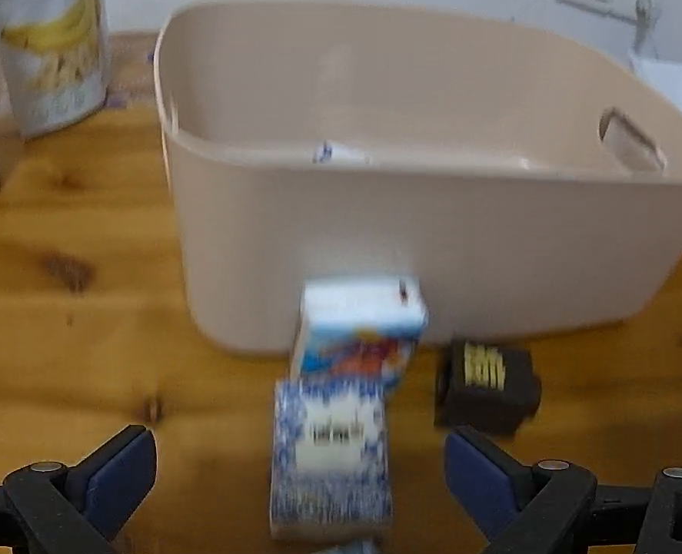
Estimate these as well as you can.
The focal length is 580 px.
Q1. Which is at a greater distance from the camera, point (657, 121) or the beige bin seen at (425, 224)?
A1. Point (657, 121) sits farther back.

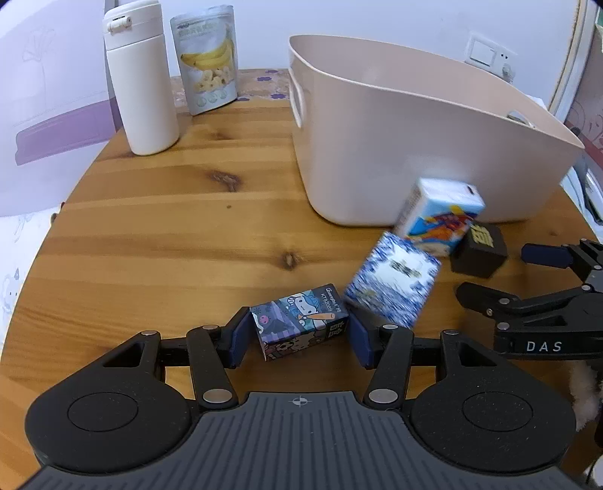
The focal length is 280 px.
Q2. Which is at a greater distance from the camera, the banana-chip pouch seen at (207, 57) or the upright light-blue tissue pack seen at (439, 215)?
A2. The banana-chip pouch sits farther back.

